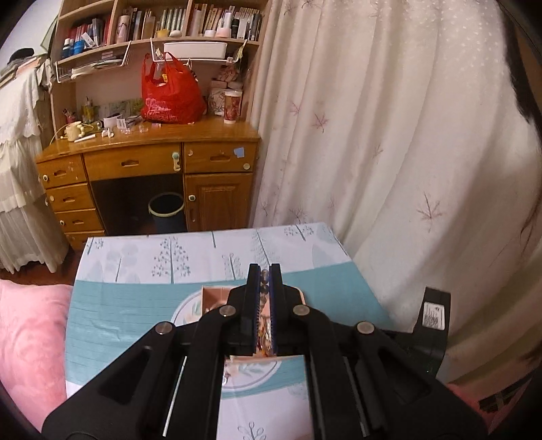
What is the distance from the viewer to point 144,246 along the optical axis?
0.429 meters

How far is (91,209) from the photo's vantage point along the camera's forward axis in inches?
32.45

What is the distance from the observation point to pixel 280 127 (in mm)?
773

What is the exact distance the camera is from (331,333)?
64 mm

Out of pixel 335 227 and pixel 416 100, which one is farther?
pixel 335 227

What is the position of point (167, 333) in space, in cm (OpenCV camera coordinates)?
(-3.7, 4.6, 6.3)

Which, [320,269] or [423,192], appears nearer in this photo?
[423,192]

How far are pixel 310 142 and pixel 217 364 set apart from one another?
66.1 centimetres

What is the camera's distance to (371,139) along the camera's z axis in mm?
445

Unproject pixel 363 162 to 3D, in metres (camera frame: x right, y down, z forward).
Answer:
(0.250, -0.127, 0.483)

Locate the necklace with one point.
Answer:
[264,318]

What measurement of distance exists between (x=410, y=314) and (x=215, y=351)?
47.1cm

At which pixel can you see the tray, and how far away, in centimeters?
[212, 298], 34.8 centimeters

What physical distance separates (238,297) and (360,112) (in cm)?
53.0

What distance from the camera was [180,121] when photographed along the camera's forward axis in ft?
3.057

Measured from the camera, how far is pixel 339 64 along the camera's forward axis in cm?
46.4

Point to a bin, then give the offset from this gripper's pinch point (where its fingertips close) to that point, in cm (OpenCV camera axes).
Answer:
(166, 212), offset (-62.5, -3.9, 107.8)

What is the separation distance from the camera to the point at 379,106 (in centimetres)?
39.4

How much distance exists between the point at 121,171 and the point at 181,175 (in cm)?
30.2

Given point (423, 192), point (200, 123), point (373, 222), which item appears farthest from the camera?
point (200, 123)
